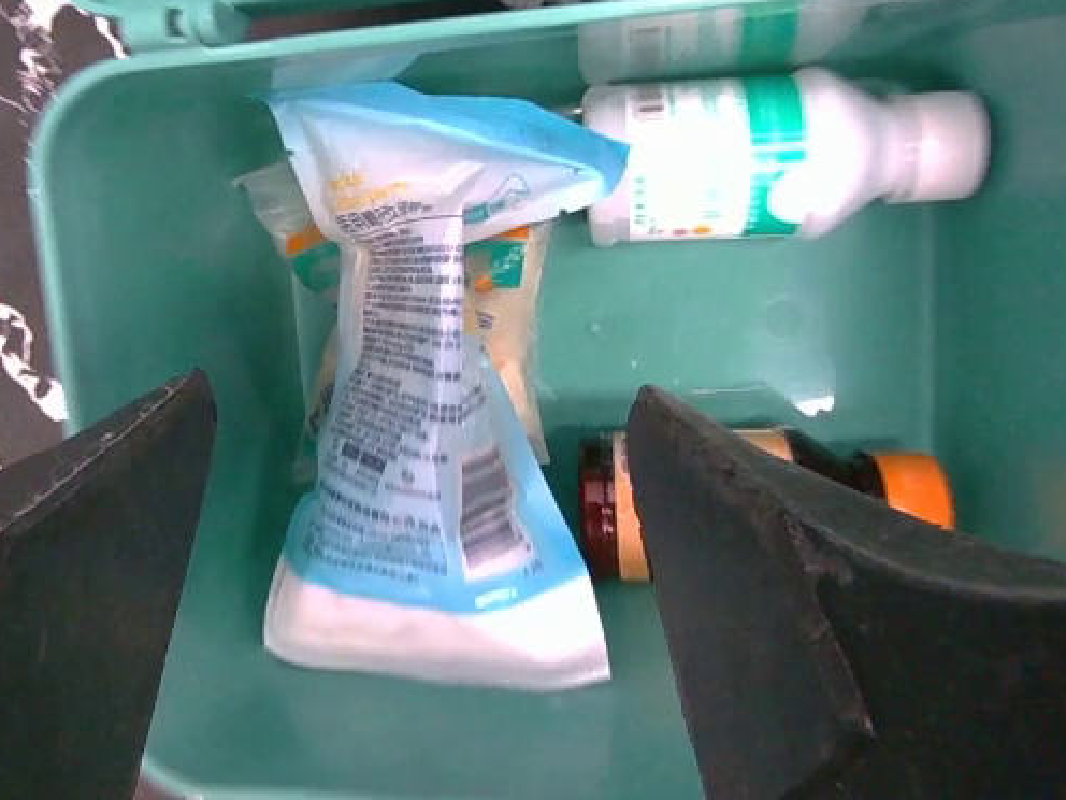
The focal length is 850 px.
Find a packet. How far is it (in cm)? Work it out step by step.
Location: (428, 564)
Edges: (430, 679), (448, 97)
Size in the image = sqrt((448 - 430)^2 + (679 - 97)^2) = 582 px
True size ≈ 14.0 cm
Distance from the camera = focal length * true size / size in the image = 850 * 14.0 / 582 = 20.4 cm
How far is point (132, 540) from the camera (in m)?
0.111
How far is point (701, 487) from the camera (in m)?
0.107
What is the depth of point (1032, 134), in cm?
20.3
